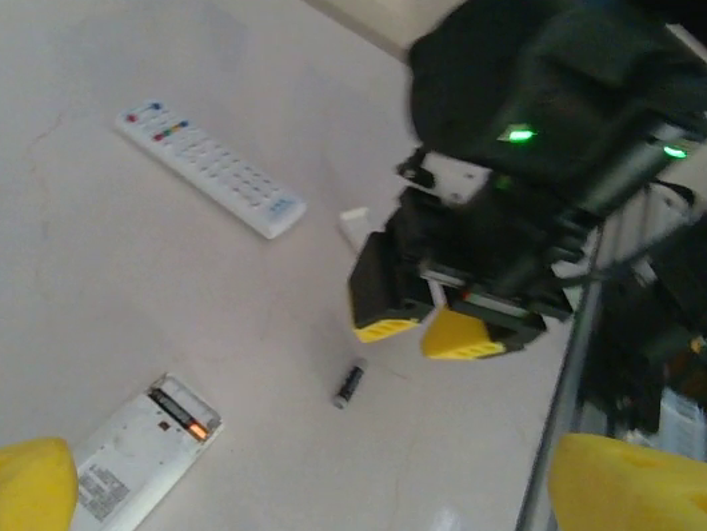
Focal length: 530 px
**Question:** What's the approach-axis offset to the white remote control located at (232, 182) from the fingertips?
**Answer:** 35.4 cm

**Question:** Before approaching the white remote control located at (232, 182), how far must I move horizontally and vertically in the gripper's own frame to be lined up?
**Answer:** left by 6.3 cm, down by 5.3 cm

